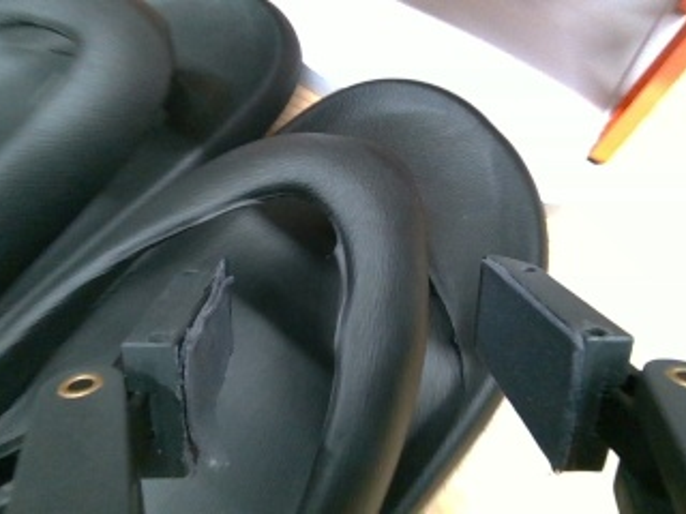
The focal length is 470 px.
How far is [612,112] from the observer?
7.88 inches

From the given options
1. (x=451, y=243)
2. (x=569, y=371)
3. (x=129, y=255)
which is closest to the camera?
(x=569, y=371)

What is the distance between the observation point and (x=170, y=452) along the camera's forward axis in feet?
0.230

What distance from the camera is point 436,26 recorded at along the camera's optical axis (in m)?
0.211

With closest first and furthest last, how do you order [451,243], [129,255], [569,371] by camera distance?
[569,371], [129,255], [451,243]

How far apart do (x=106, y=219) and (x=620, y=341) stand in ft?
0.451

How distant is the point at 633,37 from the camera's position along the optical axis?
0.726 feet

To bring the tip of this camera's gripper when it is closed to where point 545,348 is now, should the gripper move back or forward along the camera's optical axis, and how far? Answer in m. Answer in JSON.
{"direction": "back", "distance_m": 0.034}

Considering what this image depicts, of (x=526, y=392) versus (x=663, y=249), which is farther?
(x=663, y=249)

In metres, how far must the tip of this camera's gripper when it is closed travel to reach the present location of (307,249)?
0.048

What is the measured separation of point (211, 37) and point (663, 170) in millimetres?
193

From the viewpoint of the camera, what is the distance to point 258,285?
147mm

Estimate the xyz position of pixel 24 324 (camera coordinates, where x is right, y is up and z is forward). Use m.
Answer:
(-0.093, -0.020, 0.130)

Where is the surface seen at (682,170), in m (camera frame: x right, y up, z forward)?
(0.144, 0.037, 0.205)

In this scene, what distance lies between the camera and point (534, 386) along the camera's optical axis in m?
0.082

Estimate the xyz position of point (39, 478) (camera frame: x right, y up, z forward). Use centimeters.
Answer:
(-3.3, -2.4, 4.9)

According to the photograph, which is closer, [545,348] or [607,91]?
[545,348]

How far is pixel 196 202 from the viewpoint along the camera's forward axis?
0.124 m

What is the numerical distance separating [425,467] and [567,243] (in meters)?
0.103

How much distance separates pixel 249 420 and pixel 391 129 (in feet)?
0.373

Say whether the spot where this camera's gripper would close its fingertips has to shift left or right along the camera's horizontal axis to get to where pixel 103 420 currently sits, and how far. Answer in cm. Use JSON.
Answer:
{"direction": "left", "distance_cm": 3.3}

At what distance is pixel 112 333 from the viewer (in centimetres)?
13.3

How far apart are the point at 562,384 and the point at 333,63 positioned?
0.164 m

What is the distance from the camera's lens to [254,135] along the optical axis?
16.6cm

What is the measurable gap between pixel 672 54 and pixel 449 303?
0.121 metres

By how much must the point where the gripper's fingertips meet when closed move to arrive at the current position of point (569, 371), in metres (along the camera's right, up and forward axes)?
(0.032, -0.011, -0.040)

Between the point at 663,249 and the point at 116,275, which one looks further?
the point at 663,249
